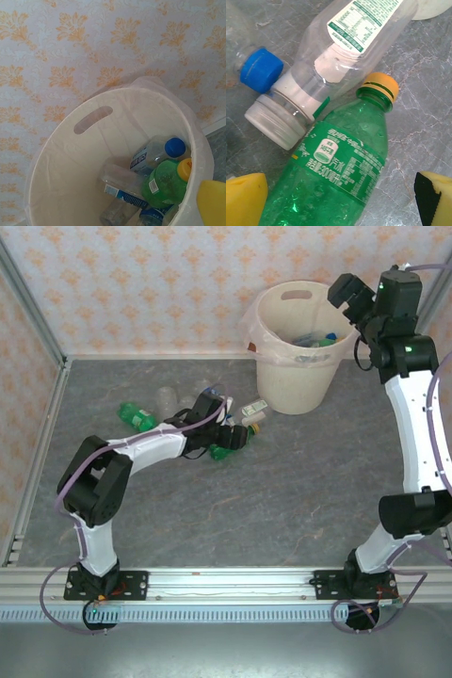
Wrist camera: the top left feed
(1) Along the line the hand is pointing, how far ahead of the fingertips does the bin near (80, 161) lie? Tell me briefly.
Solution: The bin near (80, 161) is 0.277 m ahead.
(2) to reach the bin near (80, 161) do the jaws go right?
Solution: No.
